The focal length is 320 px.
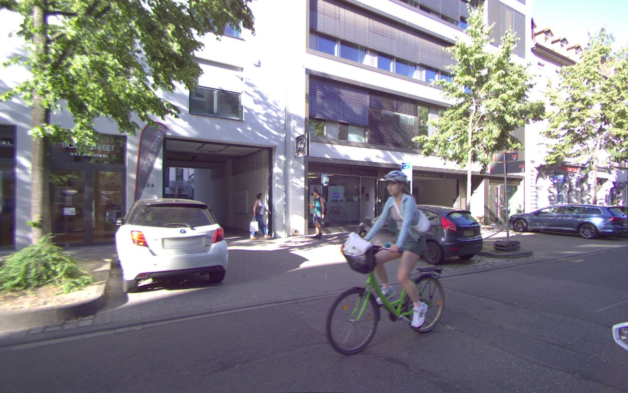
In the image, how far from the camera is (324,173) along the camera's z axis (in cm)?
1759

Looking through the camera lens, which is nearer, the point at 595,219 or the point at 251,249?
the point at 251,249

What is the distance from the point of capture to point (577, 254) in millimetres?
9519

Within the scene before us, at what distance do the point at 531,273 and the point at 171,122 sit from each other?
11.1 meters

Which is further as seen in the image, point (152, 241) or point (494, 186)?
point (494, 186)

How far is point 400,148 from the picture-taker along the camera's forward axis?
16.3 meters

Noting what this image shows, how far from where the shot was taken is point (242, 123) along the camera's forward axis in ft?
40.0

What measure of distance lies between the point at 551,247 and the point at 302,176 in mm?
9164

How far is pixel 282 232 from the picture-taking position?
12.9 metres

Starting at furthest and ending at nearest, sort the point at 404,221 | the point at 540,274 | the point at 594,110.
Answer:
the point at 594,110 > the point at 540,274 > the point at 404,221

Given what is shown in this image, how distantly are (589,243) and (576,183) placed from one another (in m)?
19.1

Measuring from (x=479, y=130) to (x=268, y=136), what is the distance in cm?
794

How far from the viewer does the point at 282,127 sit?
1291cm

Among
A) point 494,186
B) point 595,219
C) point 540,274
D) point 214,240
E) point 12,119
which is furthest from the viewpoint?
point 494,186

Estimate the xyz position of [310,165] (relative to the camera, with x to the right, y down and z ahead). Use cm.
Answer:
(-25, -138, 1383)

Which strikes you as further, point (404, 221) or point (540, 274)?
point (540, 274)

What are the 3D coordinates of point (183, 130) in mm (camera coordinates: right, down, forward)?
(-4585, -2252, 11133)

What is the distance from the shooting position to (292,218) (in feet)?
43.3

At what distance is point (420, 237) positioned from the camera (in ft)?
12.1

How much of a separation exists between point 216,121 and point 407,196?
958 cm

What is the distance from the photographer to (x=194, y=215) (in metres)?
5.70

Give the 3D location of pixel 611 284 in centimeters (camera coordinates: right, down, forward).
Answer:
(554, 153, 604)

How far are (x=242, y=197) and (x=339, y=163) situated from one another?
5273 millimetres
